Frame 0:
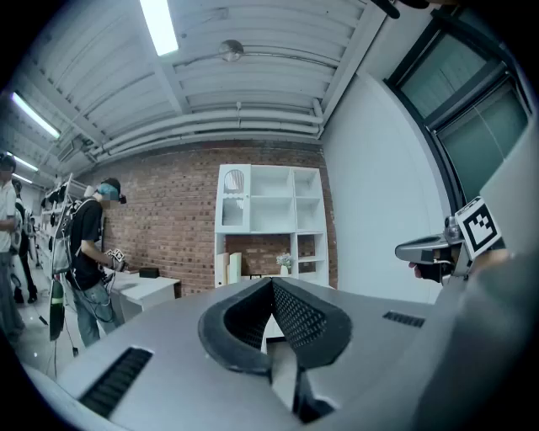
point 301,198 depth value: 117.6 cm
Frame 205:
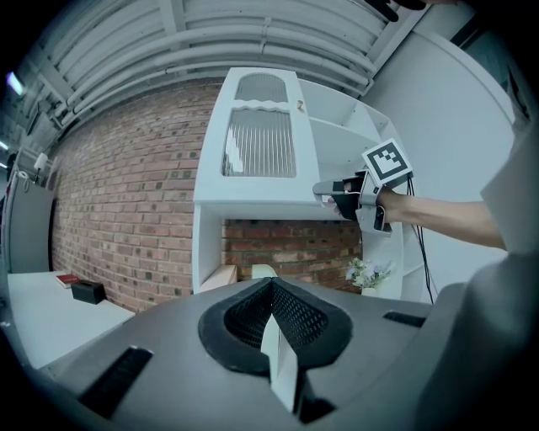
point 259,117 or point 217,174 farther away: point 259,117
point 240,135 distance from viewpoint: 31.3 cm
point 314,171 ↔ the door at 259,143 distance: 16.4 cm
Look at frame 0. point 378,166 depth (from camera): 84.6 cm
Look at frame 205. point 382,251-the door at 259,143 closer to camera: the door at 259,143
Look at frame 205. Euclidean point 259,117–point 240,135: 9.5 cm
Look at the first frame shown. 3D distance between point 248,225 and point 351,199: 108.5 cm
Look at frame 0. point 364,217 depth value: 104.1 cm
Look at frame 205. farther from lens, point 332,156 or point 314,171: point 332,156
